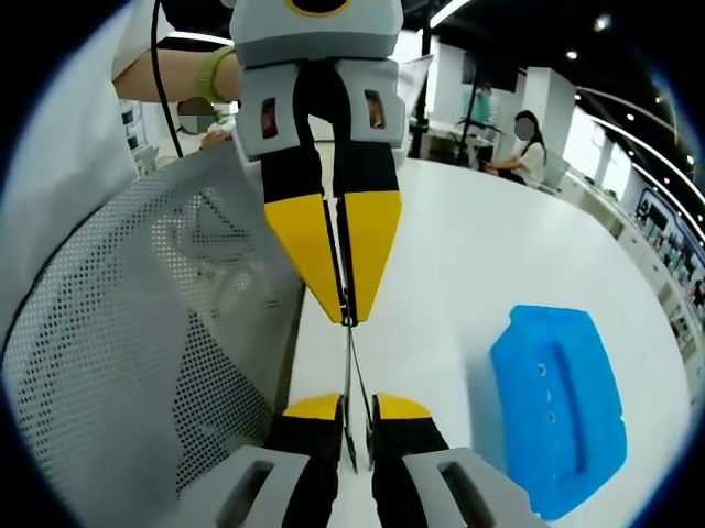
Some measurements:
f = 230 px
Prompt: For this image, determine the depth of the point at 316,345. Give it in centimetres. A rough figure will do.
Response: 18 cm

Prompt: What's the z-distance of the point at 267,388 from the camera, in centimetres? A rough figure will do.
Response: 17 cm

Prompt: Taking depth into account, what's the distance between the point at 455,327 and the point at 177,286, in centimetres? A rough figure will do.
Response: 23 cm

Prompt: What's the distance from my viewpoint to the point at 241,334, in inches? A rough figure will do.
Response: 7 in

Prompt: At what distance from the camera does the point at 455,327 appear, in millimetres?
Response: 200 mm

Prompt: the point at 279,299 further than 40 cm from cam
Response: No

